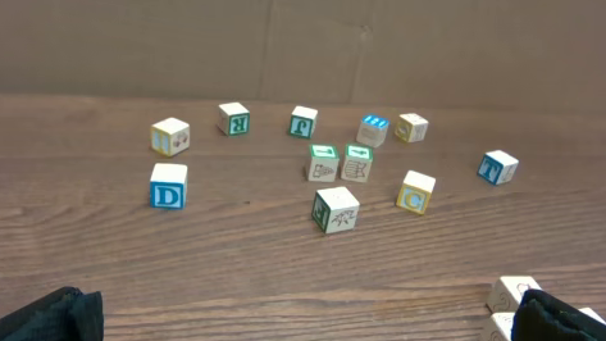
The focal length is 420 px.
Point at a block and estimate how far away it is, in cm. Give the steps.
Location: (335, 213)
Edges: (313, 210), (358, 210)
Size in pixels = 358 - 313 = 45 px
True size ≈ 4.2 cm
Distance from the camera = focal length * true size / size in pixels = 420 * 4.2 / 45 = 39.2 cm
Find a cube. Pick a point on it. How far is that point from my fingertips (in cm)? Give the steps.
Where the fingertips would meet: at (287, 312), depth ≈ 9.5 cm
Cube: at (497, 168), depth ≈ 50.2 cm
Ahead = object depth - fingertip depth = 50.2 - 9.5 = 40.7 cm
Right of the fingertips ≈ 25.1 cm
Down from the fingertips ≈ -3.0 cm
Distance = sqrt(ahead^2 + right^2 + down^2) = sqrt(40.7^2 + 25.1^2 + (-3.0)^2) = 47.9 cm
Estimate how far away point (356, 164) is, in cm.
45.9
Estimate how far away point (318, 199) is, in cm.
38.9
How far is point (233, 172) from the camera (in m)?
0.45
